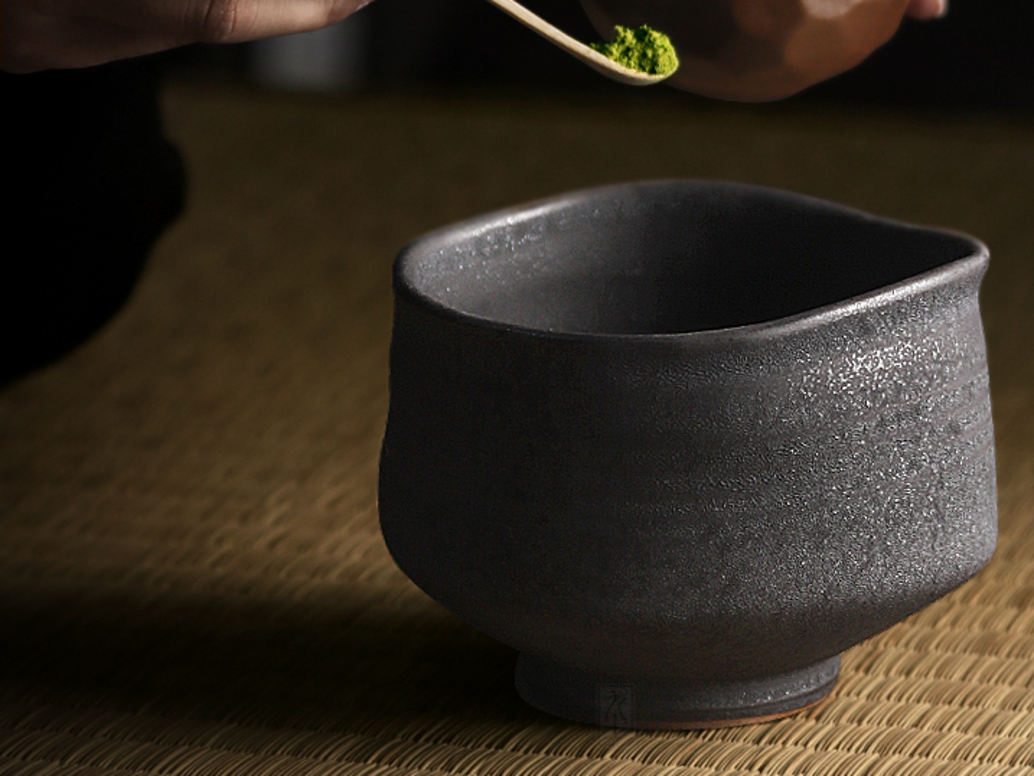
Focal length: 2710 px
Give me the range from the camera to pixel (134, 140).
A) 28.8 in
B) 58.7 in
A

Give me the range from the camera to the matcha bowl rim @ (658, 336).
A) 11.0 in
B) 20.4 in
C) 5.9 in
B

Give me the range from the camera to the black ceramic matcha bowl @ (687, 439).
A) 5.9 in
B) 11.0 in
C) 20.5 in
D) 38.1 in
C

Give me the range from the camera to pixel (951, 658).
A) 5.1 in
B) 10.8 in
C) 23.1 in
C

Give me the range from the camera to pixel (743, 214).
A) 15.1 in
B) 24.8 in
B

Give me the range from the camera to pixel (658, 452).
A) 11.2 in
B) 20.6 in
B

